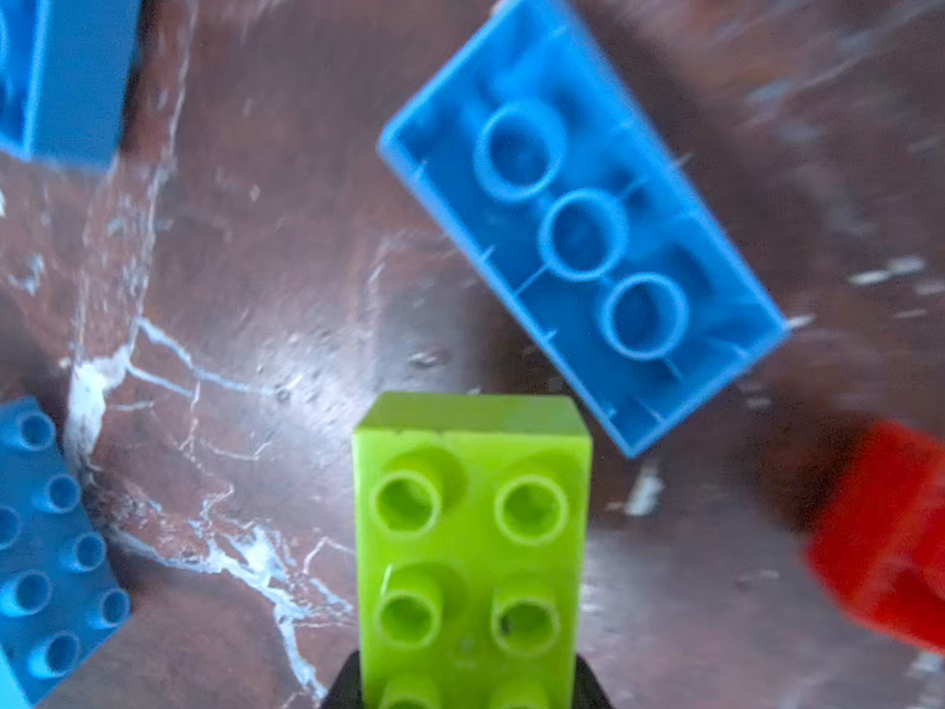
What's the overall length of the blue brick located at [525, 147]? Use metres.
0.07 m
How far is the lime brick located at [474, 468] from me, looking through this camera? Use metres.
0.07 m
